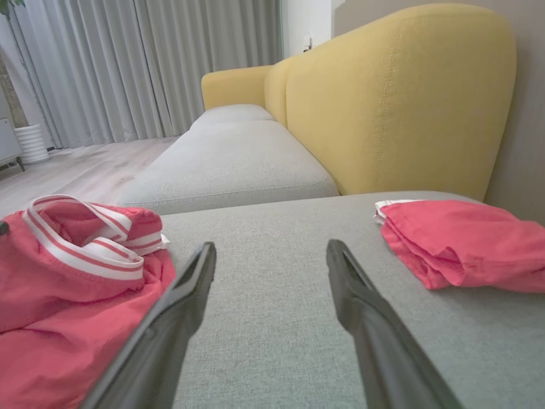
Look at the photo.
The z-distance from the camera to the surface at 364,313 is 0.075 m.
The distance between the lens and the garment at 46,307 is 0.210 m.
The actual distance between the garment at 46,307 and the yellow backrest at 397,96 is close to 0.628 m.
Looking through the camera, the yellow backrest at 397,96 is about 0.565 m away.
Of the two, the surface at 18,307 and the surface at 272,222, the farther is the surface at 272,222.
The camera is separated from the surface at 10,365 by 0.171 m.
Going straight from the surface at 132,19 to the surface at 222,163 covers 3.441 m.
